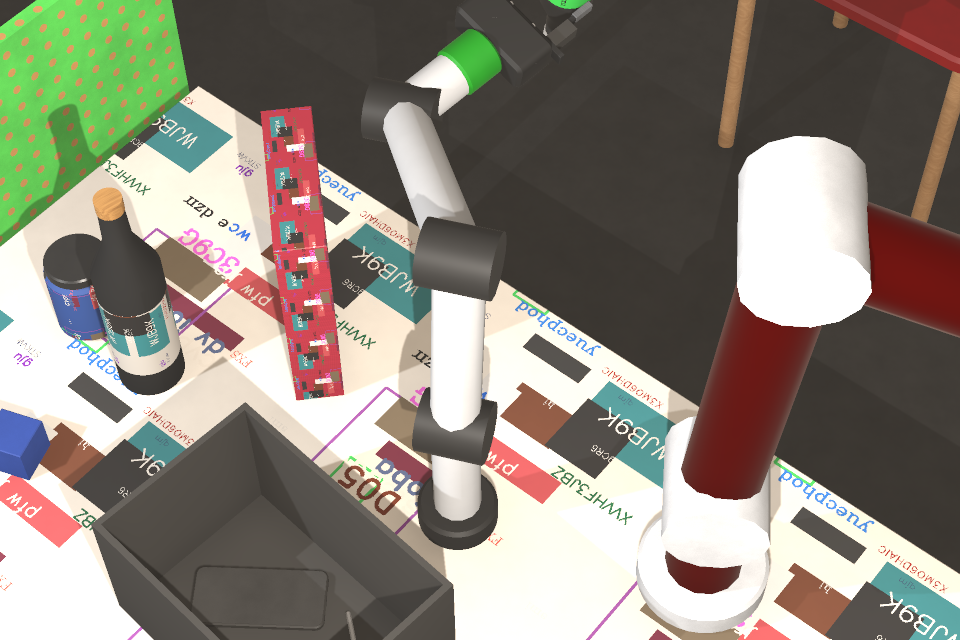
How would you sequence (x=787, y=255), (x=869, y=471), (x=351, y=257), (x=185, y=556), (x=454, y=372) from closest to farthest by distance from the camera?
(x=787, y=255)
(x=454, y=372)
(x=185, y=556)
(x=351, y=257)
(x=869, y=471)

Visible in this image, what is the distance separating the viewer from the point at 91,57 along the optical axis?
2.23 m

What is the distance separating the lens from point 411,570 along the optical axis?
179.8 centimetres

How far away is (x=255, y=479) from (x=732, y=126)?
1.51 meters

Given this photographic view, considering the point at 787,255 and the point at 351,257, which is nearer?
the point at 787,255

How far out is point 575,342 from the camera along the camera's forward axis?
2.13 meters

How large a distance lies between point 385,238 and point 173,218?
0.26 meters

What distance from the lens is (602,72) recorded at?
3.38 m

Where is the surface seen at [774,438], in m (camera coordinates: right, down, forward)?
(0.268, 0.108, 1.675)

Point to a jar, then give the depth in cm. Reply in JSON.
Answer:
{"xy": [74, 286], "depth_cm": 205.2}

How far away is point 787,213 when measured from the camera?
4.692 ft

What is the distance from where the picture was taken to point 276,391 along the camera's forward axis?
2.09m

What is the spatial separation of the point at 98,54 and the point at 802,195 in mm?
1097

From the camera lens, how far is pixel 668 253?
3.13 metres

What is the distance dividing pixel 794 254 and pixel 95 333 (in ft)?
3.23

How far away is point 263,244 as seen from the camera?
7.284 ft

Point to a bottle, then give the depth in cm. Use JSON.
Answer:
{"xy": [134, 302], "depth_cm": 195.3}

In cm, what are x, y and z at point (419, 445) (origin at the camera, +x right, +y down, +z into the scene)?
(-6.0, 12.5, 183.4)

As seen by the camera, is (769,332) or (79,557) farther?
(79,557)
